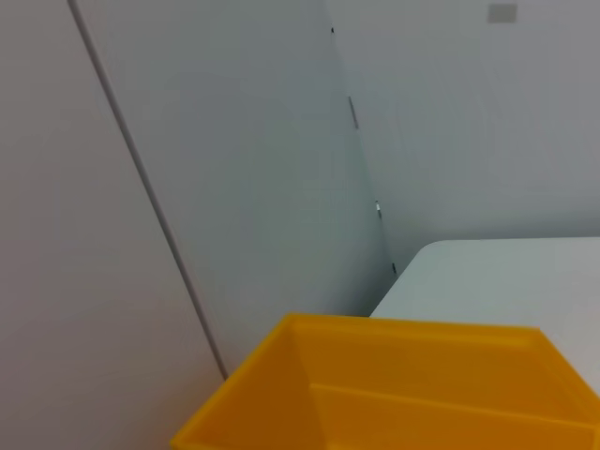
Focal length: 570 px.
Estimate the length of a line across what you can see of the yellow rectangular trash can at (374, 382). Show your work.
Actual span ≈ 21.7 cm
Endpoints: (226, 382), (583, 382)
Apparent span = 583 − 226 = 357 px
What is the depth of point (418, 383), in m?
0.388
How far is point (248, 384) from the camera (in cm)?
38.7
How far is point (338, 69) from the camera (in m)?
0.711
